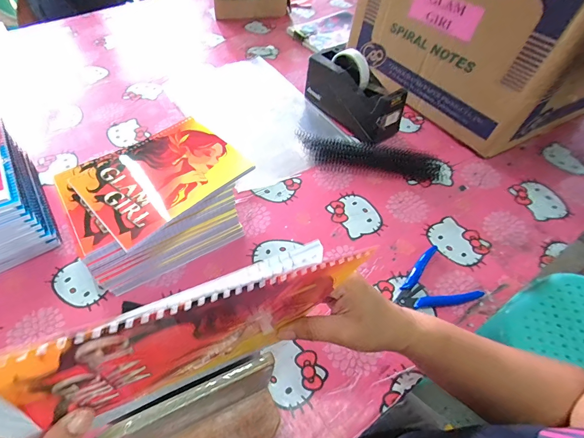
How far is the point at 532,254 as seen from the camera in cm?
52.4

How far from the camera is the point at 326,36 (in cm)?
92.3

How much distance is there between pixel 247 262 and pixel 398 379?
0.234m

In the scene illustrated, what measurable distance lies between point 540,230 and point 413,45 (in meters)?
0.399

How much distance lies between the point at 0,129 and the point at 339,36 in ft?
2.712

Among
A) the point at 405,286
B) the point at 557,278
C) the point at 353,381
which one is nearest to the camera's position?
the point at 353,381

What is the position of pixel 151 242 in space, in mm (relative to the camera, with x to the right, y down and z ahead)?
(-165, 28, 366)

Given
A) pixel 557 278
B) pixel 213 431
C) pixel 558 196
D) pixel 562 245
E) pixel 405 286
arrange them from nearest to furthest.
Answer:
1. pixel 213 431
2. pixel 405 286
3. pixel 562 245
4. pixel 558 196
5. pixel 557 278

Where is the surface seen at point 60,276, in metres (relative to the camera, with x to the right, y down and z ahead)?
(-0.322, 0.080, 0.421)

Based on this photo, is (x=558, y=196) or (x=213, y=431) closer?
(x=213, y=431)

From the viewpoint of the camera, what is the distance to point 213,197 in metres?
0.414

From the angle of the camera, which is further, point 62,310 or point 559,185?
point 559,185

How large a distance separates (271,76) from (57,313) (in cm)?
64.3

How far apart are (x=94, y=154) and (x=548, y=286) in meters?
0.981

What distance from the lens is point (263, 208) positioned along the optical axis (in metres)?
0.531

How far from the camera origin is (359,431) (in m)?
0.366

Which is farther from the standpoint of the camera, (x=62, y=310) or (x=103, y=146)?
(x=103, y=146)

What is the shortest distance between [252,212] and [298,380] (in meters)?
0.252

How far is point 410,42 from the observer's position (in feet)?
2.211

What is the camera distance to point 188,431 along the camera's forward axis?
332 mm

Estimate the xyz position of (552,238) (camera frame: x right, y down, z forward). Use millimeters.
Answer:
(381, 29, 539)

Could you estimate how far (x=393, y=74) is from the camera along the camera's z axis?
2.390 ft

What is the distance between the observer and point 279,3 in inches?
36.81
